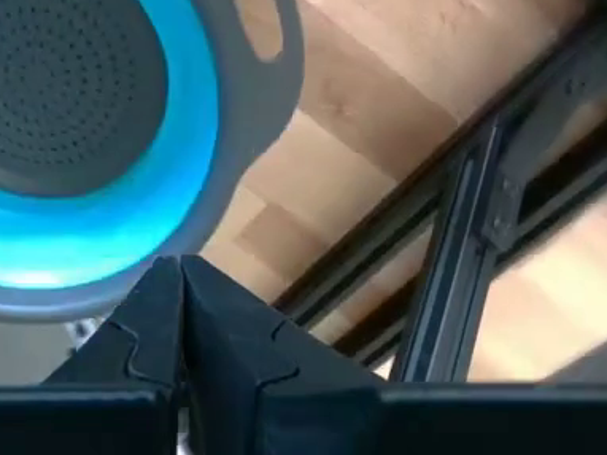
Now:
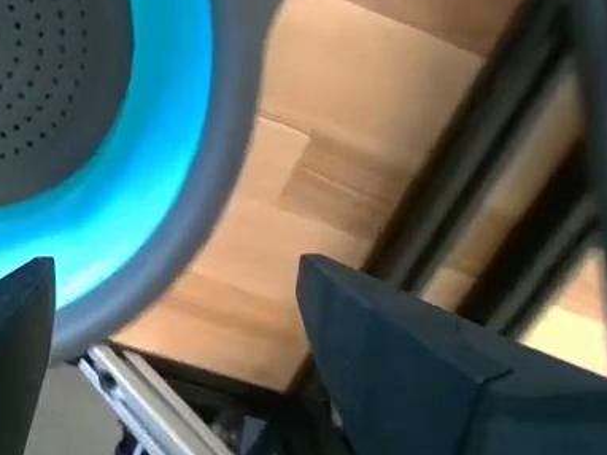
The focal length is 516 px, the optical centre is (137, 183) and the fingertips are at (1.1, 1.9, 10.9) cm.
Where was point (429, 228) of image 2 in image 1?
[330, 284]
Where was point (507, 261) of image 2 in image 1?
[376, 320]
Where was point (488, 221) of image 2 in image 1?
[370, 290]
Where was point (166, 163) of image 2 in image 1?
[170, 205]
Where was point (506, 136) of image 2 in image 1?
[395, 239]
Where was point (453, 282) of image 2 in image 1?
[338, 323]
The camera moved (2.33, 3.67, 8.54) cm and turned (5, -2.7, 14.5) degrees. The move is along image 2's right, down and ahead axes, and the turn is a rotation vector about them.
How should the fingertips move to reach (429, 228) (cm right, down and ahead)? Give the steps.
In image 1: (330, 284)
Lens distortion: small
Corrected for the turn = (330, 284) rotated by (-5, 2.7, -14.5) degrees = (387, 277)
Shift in y = 277 − 228 = 49 px
Pixels from centre = 277 − 183 = 94 px
Depth = (focal length × move down − pixels from centre × move ahead) ÷ shift = (516 × 3.67 − 94 × 8.54) ÷ 49 = (1893.72 − 802.76) ÷ 49 = 1090.96 ÷ 49 = 22.3 cm
Right of the camera = (x − centre x) × depth ÷ focal length = (429 − 137) × 22.3 ÷ 516 = 12.6 cm
Down from the camera = (y − centre y) × depth ÷ focal length = (228 − 183) × 22.3 ÷ 516 = 1.9 cm
From the fingertips = (right, down, depth) − fingertips = (12.6, 1.9, 22.3) − (1.1, 1.9, 10.9) = (11.5, 0.0, 11.4) cm
Would the fingertips close on that exact spot? no
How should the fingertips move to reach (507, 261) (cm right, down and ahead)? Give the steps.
In image 1: (376, 320)
Lens distortion: small
Corrected for the turn = (376, 320) rotated by (-5, 2.7, -14.5) degrees = (446, 302)
Shift in x = 446 − 507 = -61 px
Pixels from centre = 446 − 137 = 309 px
Depth = (focal length × move right − pixels from centre × move ahead) ÷ shift = (516 × 2.33 − 309 × 8.54) ÷ (-61) = (1202.28 − 2638.86) ÷ (-61) = -1436.58 ÷ (-61) = 23.6 cm
Right of the camera ≈ 17.2 cm
Down from the camera ≈ 3.6 cm
From the fingertips = (right, down, depth) − fingertips = (17.2, 3.6, 23.6) − (1.1, 1.9, 10.9) = (16.1, 1.7, 12.7) cm
Would the fingertips close on that exact spot? no
